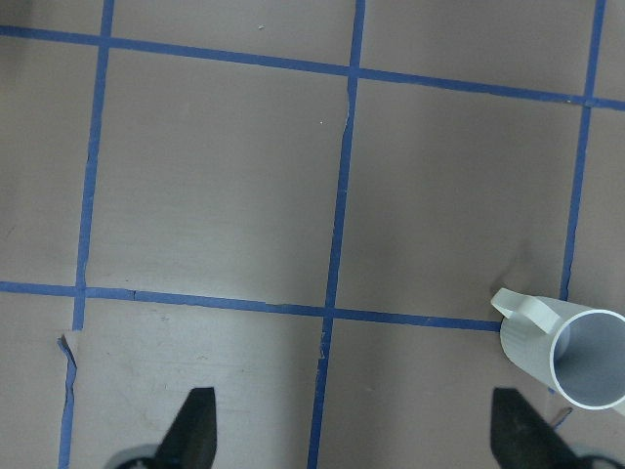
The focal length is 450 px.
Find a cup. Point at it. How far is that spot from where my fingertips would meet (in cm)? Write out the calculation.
Where the fingertips would meet: at (350, 398), depth ≈ 16.0 cm
Cup: at (569, 344), depth ≈ 46.6 cm
Forward = object depth − fingertip depth = 46.6 − 16.0 = 30.6 cm
Right of the fingertips ≈ 25.0 cm
Down from the fingertips ≈ 5.4 cm
Straight-line distance = √(forward² + right² + down²) = √(30.6² + 25.0² + 5.4²) = 39.9 cm
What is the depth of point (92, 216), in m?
0.434
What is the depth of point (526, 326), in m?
0.413
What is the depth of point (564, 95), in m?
0.463
